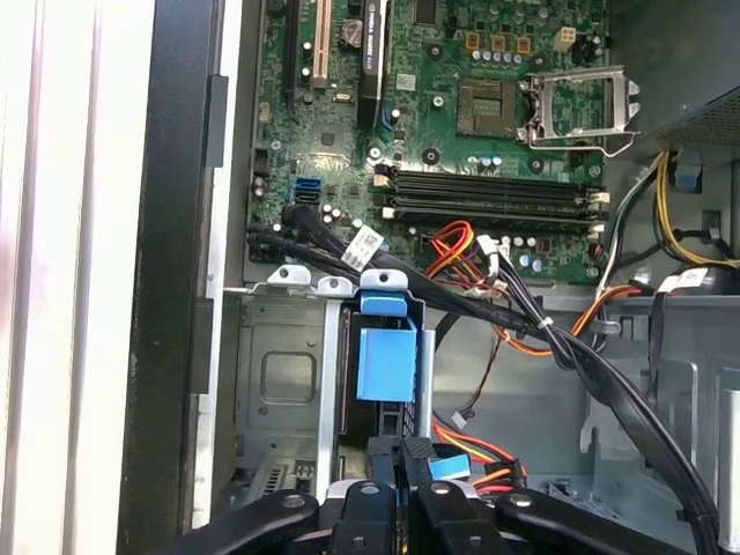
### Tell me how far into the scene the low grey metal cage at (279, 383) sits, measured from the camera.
0.315 m

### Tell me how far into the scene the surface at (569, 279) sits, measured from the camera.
0.320 m

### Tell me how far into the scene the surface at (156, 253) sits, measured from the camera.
0.146 m

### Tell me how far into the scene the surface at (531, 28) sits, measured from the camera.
0.322 m

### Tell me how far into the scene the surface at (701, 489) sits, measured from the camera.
0.200 m

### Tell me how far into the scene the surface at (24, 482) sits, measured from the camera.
0.306 m

